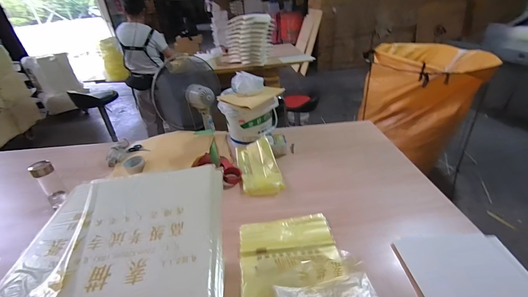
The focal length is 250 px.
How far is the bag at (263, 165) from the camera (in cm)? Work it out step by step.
Endpoints: (251, 143), (271, 195)
Physical span: about 24.2 cm
Span in the image = sqrt((271 - 251)^2 + (195 - 143)^2) = 56 px
Depth = focal length * physical span / span in the image = 250 * 24.2 / 56 = 108.0 cm
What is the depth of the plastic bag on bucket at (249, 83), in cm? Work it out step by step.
Endpoints: (230, 83), (263, 83)
Physical span: about 15.8 cm
Span in the image = 263 - 230 = 33 px
Depth = focal length * physical span / span in the image = 250 * 15.8 / 33 = 119.7 cm
